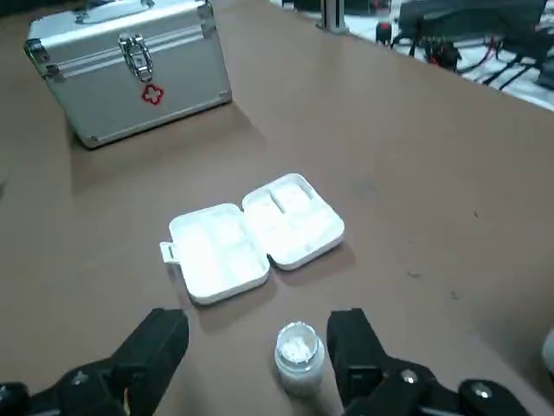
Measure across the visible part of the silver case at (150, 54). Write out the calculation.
True span ≈ 24.0 cm
Endpoints: (50, 88), (216, 33)
Apparent span = sqrt((216 - 50)^2 + (88 - 33)^2) = 175 px
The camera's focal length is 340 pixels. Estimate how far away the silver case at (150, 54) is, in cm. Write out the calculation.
Depth = focal length * true span / apparent span = 340 * 24.0 / 175 = 46.6 cm
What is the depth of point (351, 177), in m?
0.400
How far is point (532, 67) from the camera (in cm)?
54.5
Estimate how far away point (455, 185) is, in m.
0.367
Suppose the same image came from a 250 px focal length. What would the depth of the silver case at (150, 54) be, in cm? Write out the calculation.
Depth = focal length * true span / apparent span = 250 * 24.0 / 175 = 34.3 cm
